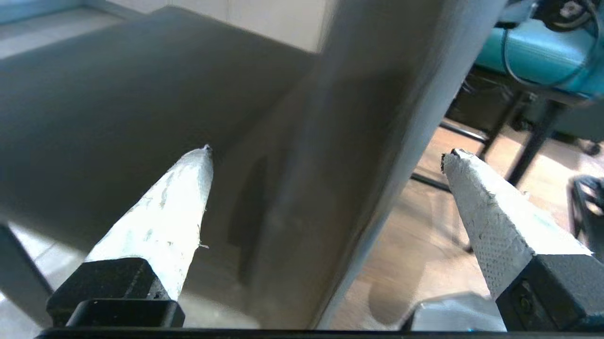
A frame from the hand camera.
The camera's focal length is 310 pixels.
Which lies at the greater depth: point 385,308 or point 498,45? Point 385,308.
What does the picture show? A gripper with two white-wrapped fingers is in front of a large dark grey surface, with a teal-topped piece of furniture on dark legs in the background.
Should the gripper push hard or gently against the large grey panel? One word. Gently
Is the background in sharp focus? No, the background looks blurry.
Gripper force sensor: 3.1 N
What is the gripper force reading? The gripper force sensor reads 3.1 N.
